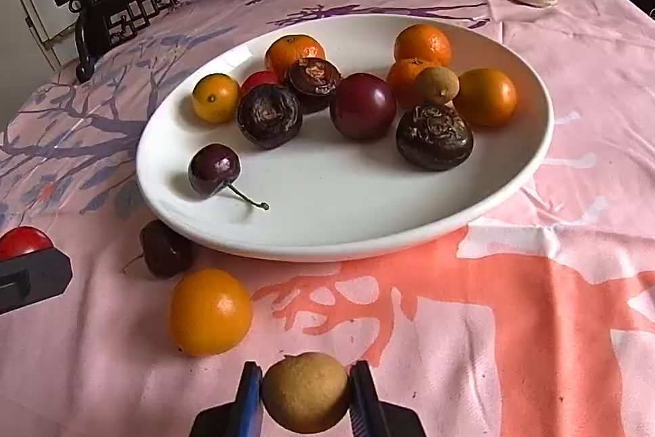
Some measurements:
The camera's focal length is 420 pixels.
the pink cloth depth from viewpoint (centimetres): 14
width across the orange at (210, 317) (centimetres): 4
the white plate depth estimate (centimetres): 22
